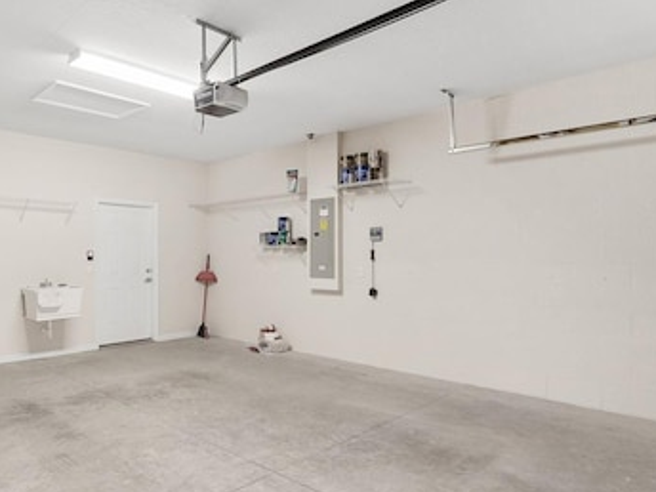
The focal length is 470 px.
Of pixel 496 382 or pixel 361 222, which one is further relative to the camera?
pixel 361 222

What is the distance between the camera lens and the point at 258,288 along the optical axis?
22.4 ft

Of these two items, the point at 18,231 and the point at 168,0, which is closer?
the point at 168,0

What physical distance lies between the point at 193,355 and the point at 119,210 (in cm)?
242

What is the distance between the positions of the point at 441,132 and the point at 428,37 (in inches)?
71.6

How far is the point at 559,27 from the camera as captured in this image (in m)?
3.49

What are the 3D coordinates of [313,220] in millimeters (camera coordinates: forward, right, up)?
(6089, -248, 317)

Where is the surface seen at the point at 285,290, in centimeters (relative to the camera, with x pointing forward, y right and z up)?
(650, -66, -64)

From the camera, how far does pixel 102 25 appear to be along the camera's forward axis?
2919mm

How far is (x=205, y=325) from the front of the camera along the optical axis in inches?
290

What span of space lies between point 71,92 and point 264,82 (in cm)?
177

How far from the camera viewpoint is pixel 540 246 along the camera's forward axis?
183 inches

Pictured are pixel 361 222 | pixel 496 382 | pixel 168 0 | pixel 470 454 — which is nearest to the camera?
pixel 168 0

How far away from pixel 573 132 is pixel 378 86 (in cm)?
163

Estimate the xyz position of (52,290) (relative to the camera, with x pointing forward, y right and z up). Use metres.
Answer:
(5.11, -3.31, -0.53)

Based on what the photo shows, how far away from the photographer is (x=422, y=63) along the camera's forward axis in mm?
3946

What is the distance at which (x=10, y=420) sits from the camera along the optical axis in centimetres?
327

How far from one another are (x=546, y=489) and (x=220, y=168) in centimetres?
611

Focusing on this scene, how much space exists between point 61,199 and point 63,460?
406 centimetres

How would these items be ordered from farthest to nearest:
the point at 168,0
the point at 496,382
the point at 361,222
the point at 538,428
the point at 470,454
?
the point at 361,222, the point at 496,382, the point at 538,428, the point at 470,454, the point at 168,0

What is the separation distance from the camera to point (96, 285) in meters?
6.09

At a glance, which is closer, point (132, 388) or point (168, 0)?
point (168, 0)

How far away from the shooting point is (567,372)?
4.47m
